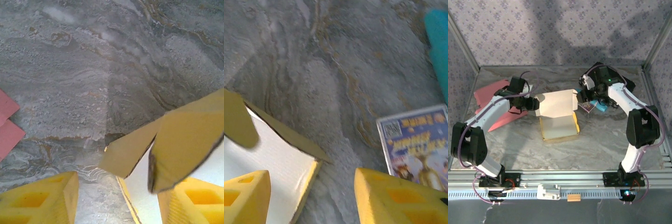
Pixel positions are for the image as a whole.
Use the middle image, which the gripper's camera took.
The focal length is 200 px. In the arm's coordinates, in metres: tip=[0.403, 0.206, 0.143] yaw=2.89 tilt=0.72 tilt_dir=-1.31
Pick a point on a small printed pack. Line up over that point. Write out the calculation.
Small printed pack: at (422, 144)
Spot straight below the gripper: (359, 155)
Error right in the image ≈ 0.059 m
Error up in the image ≈ 0.012 m
Image right, in the arm's axes = (cos(yaw), sin(yaw)) = (cos(2.89), sin(2.89)) = (-0.969, 0.249)
Image up, in the arm's axes = (-sin(yaw), cos(yaw)) = (-0.249, -0.969)
Move = error right × image right + error up × image up = 0.059 × (-0.969, 0.249) + 0.012 × (-0.249, -0.969) = (-0.060, 0.003) m
Target = tip + move = (0.403, 0.206) + (-0.060, 0.003) = (0.343, 0.209) m
Length of the move = √((-0.060)² + 0.003²) = 0.060 m
Lined up already (within 0.02 m)? 0.060 ≥ 0.02, so no
